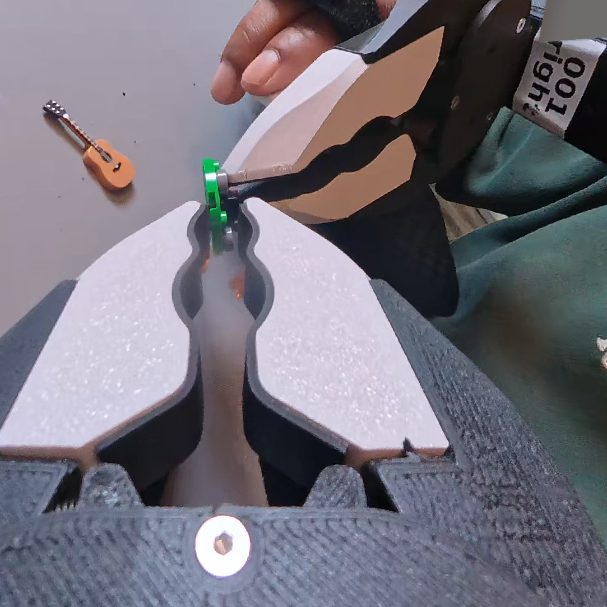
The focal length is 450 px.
(1) The spot at 490,4 closer than the spot at 32,389? Return a boolean.
Solution: false
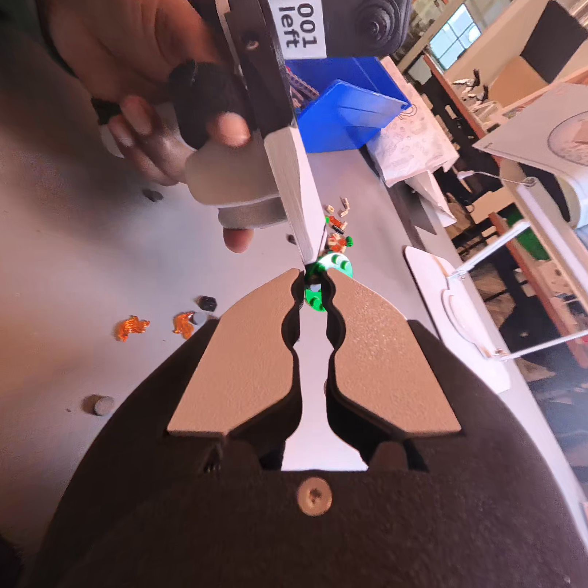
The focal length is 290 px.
(2) The spot at 181,188 closer than the spot at 328,123? Return a boolean.
Solution: true
